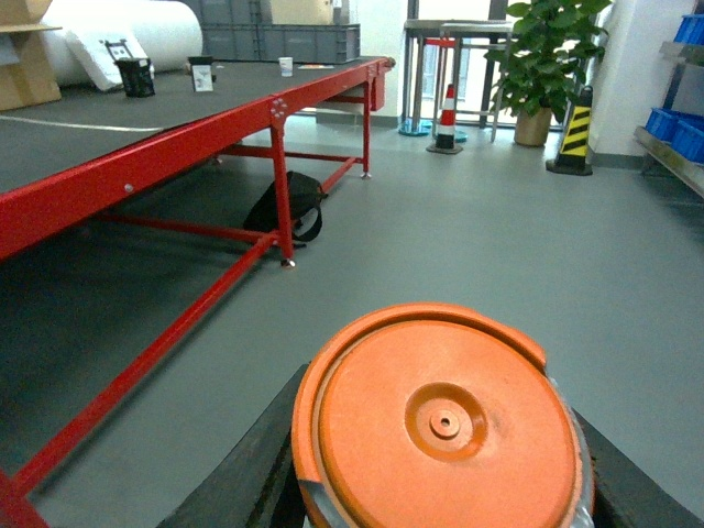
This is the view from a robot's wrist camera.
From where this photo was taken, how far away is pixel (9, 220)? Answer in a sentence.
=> From the viewpoint of this photo, pixel (9, 220) is 0.820 meters away.
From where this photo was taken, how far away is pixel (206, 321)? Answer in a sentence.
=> From the viewpoint of this photo, pixel (206, 321) is 1.781 meters away.
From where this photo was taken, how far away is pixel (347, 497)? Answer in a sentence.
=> From the viewpoint of this photo, pixel (347, 497) is 0.062 meters away.
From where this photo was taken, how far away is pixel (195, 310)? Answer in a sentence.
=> From the viewpoint of this photo, pixel (195, 310) is 1.605 meters away.
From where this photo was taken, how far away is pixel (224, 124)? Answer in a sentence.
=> From the viewpoint of this photo, pixel (224, 124) is 1.452 meters away.
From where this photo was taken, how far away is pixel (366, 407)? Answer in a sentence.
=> From the viewpoint of this photo, pixel (366, 407) is 0.067 meters away.
